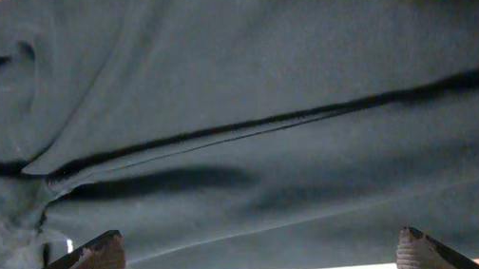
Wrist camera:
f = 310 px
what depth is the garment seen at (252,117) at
Looks like 21.5 centimeters.
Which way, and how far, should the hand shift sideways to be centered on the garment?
Should be 0.5 centimeters left.
